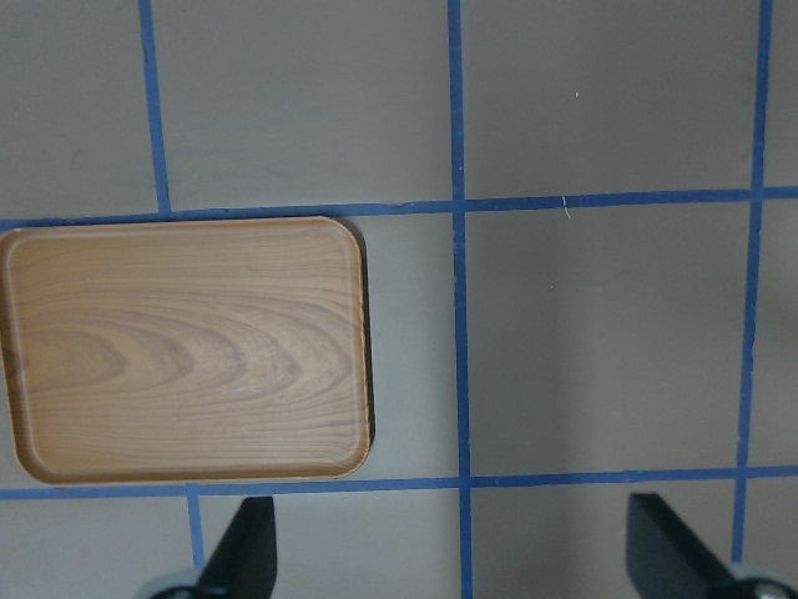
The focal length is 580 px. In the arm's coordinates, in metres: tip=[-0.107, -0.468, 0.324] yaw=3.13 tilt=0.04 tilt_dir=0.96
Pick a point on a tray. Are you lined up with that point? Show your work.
Tray: pixel (188, 348)
Spot straight below the gripper: (426, 315)
Gap right in the picture ~ -0.204 m
Gap up in the picture ~ -0.027 m
Picture right, in the arm's axes = (cos(yaw), sin(yaw)) = (cos(3.13), sin(3.13)) = (-1.000, 0.012)
Picture up, in the arm's axes = (-sin(yaw), cos(yaw)) = (-0.012, -1.000)
Move = gap right * picture right + gap up * picture up = -0.204 * (-1.000, 0.012) + (-0.027) * (-0.012, -1.000) = (0.204, 0.025) m
New position = tip + move = (-0.107, -0.468) + (0.204, 0.025) = (0.097, -0.443) m
Length of the move = sqrt(0.204**2 + 0.025**2) = 0.206 m
Lined up (within 0.02 m)? 0.206 >= 0.02, so no
